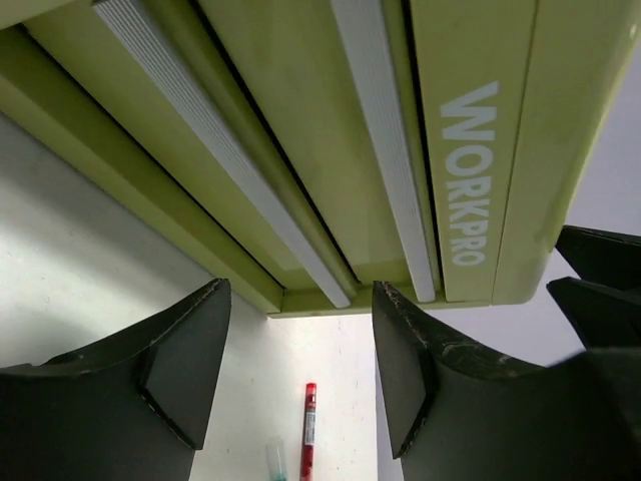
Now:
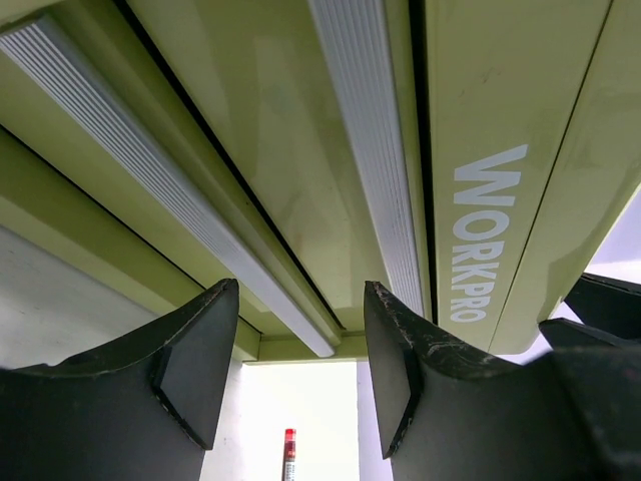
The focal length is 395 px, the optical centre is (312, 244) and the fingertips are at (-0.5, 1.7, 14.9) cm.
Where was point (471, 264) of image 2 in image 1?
[464, 200]
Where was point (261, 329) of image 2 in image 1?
[285, 284]
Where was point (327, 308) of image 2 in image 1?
[346, 263]
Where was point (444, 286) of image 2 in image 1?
[443, 224]
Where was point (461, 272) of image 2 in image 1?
[457, 209]
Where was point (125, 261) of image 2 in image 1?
[163, 200]
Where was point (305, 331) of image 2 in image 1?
[327, 283]
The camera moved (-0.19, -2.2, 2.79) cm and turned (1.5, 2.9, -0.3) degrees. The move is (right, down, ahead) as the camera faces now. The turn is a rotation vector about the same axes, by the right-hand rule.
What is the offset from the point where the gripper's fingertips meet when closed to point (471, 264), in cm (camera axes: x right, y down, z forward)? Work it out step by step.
Match in image 1: (464, 200)
Lens distortion: small
With the camera's turn undone = (464, 200) rotated by (-1.5, -2.9, 0.3) degrees = (441, 212)
Parallax in y = 212 - 264 = -52 px
Pixels from centre = 212 - 244 = -32 px
Depth = (focal length · move down - pixels from centre · move ahead) / parallax = (395 · (-2.2) - (-32) · 2.79) / (-52) = (-869 - (-89.28)) / (-52) = -779.72 / (-52) = 15.0 cm
Right of the camera = (x - centre x) · depth / focal length = (471 - 312) · 15.0 / 395 = 6.0 cm
Down from the camera = (y - centre y) · depth / focal length = (264 - 244) · 15.0 / 395 = 0.8 cm
From the fingertips = (right, down, depth) - fingertips = (6.0, 0.8, 15.0) - (-0.5, 1.7, 14.9) = (6.5, -0.9, 0.1) cm
If I closed now, would that point be between the fingertips? no
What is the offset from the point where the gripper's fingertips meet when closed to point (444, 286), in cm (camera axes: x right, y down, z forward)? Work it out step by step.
Match in image 1: (443, 224)
Lens distortion: small
With the camera's turn undone = (443, 224) rotated by (-1.5, -2.9, 0.3) degrees = (421, 235)
Parallax in y = 235 - 286 = -51 px
Pixels from centre = 235 - 244 = -9 px
Depth = (focal length · move down - pixels from centre · move ahead) / parallax = (395 · (-2.2) - (-9) · 2.79) / (-51) = (-869 - (-25.11)) / (-51) = -843.89 / (-51) = 16.5 cm
Right of the camera = (x - centre x) · depth / focal length = (444 - 312) · 16.5 / 395 = 5.5 cm
Down from the camera = (y - centre y) · depth / focal length = (286 - 244) · 16.5 / 395 = 1.8 cm
From the fingertips = (right, down, depth) - fingertips = (5.5, 1.8, 16.5) - (-0.5, 1.7, 14.9) = (6.0, 0.1, 1.6) cm
If I closed now, would that point be between the fingertips? no
